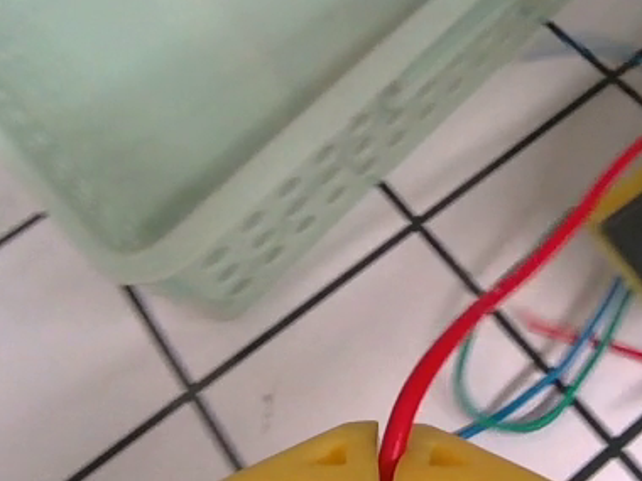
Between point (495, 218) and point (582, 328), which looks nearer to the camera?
point (582, 328)

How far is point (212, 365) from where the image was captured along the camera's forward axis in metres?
0.240

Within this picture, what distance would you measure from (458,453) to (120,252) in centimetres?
11.3

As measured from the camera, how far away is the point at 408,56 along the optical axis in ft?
0.578

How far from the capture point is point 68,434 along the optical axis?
240 millimetres

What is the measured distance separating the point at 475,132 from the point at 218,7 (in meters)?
0.132

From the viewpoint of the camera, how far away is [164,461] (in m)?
0.230

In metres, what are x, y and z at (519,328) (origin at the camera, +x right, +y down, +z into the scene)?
(0.068, 0.030, 0.224)

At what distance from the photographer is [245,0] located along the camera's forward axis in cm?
30.0

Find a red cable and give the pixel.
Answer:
(499, 291)

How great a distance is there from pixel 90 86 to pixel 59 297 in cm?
9.5

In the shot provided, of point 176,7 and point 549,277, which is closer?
point 549,277

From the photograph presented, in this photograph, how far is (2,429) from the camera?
24.5cm

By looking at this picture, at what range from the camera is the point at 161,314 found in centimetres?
25.1

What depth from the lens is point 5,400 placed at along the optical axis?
0.819 ft

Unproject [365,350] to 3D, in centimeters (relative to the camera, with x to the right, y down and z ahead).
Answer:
(1.6, 3.8, 23.1)

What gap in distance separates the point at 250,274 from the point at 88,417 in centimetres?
7.9

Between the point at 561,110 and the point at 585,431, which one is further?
the point at 561,110
